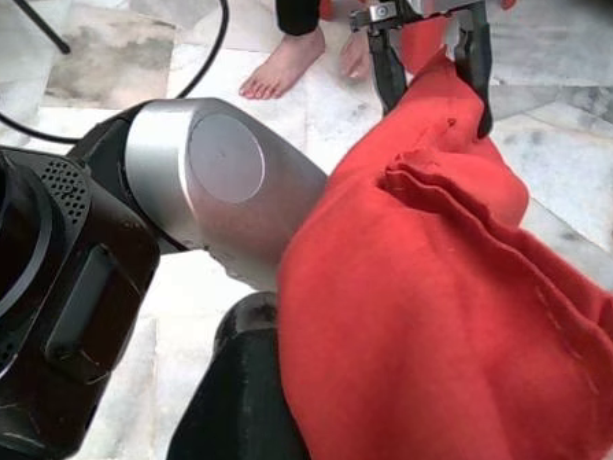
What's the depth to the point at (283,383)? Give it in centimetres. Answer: 6.0cm
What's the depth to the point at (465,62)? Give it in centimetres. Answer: 30.6cm
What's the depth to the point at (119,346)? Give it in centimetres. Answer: 23.5cm
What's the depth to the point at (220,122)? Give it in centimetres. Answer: 29.9cm
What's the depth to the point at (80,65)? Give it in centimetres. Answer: 129.0cm
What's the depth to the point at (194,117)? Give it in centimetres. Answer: 28.7cm
